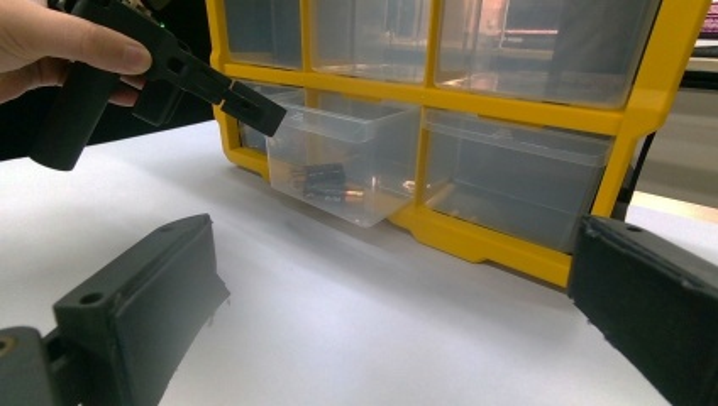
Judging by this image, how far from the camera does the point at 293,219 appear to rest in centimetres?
32.9

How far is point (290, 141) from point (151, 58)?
0.104 metres

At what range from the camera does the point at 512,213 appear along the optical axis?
0.836 ft

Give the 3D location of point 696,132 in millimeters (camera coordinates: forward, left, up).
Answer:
(1037, -959, 198)

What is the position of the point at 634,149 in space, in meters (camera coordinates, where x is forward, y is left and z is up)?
(0.186, -0.141, 0.027)

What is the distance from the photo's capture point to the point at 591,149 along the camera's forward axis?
0.197 m

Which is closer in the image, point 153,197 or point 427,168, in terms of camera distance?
point 427,168

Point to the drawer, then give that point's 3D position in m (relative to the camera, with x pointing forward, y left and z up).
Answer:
(356, 144), at (0.240, 0.001, 0.038)

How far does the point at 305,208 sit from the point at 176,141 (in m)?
0.296

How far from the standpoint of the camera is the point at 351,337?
20.7 cm

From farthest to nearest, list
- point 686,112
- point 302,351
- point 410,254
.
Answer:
point 686,112 > point 410,254 > point 302,351

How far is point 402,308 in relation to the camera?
228 millimetres

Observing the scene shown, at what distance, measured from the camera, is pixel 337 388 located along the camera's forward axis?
0.179 metres

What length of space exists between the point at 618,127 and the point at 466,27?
0.107m

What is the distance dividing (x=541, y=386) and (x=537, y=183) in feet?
0.393

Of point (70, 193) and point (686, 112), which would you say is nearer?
point (70, 193)

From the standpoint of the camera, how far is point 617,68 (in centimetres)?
18.7

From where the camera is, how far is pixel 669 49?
0.163 meters
